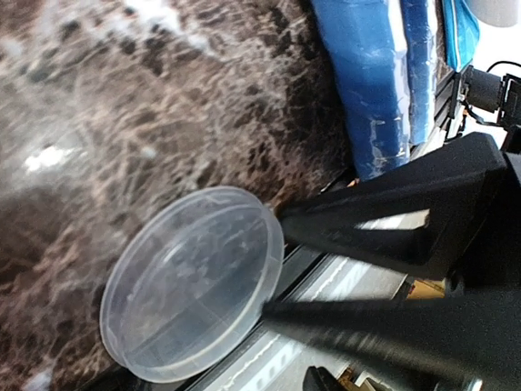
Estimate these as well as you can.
**If this picture were projected onto a translucent screen, which side would the blue cover at [461, 25] be on for someone watching from behind it: right or left?**
Left

**In a horizontally flipped print of this photo, which half, right or left, should you tell a friend to check for the part of the blue cover at [461, 25]?**
Left

